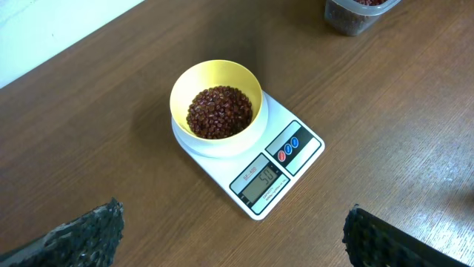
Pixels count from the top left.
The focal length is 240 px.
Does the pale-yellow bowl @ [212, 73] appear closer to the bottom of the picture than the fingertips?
No
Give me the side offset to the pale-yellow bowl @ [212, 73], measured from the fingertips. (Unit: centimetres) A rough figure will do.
3 centimetres to the left
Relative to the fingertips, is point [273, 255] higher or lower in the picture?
Lower
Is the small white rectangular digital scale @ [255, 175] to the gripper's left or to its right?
Right
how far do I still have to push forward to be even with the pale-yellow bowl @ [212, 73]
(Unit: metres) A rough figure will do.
0.28 metres
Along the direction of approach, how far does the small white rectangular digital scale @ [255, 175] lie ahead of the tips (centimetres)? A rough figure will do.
20 centimetres
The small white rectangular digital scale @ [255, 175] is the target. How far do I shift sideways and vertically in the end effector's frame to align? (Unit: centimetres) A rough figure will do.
3 centimetres to the right, 13 centimetres down
